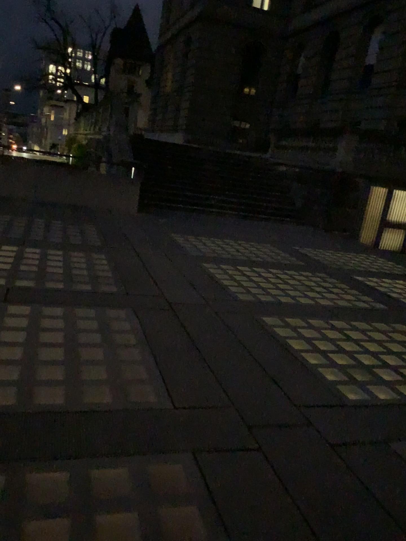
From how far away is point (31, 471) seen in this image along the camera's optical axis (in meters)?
1.98

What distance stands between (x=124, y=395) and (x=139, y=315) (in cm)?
132

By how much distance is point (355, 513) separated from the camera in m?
2.07

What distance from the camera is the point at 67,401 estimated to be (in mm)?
2570

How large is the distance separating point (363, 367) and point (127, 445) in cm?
224

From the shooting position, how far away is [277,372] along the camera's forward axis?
11.0 ft

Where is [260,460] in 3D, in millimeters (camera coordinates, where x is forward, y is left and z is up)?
(2311, -299, -1013)

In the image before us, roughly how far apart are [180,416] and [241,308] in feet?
6.98

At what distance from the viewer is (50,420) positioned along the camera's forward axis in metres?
2.34

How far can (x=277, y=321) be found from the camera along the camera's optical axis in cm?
441

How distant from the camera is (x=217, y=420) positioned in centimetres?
260

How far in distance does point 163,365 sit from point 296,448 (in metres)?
1.09

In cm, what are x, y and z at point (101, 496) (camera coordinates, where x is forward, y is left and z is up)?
(190, 43, -99)

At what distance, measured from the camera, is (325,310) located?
4.97 m

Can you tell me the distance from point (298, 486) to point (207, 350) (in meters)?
1.45

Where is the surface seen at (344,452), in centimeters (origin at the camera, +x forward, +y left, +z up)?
(251, -80, -105)

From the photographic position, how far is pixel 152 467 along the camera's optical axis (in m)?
2.12
